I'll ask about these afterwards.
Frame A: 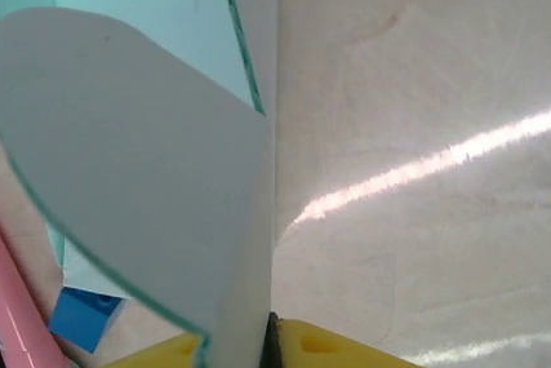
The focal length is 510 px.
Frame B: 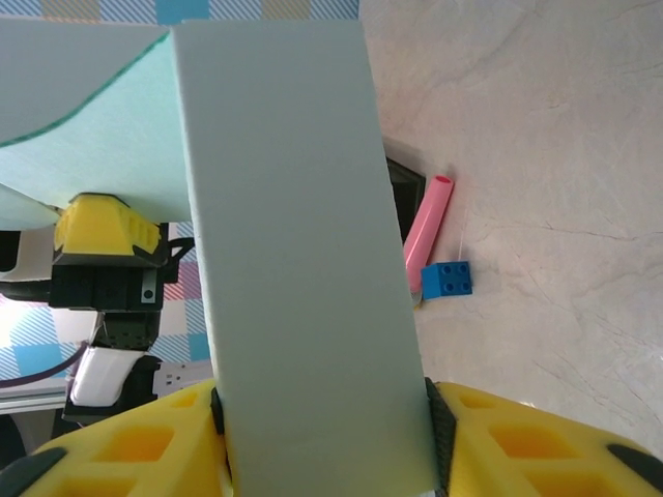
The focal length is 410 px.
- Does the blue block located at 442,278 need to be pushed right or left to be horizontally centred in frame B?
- left
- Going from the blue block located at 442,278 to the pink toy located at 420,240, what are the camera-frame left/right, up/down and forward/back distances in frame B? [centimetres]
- left by 0.8 centimetres, up by 3.6 centimetres, forward by 5.5 centimetres
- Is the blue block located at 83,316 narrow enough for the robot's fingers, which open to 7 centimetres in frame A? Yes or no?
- yes
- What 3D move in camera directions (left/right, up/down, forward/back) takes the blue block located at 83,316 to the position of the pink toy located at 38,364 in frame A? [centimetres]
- left by 4.0 centimetres, down by 4.1 centimetres, forward by 3.2 centimetres
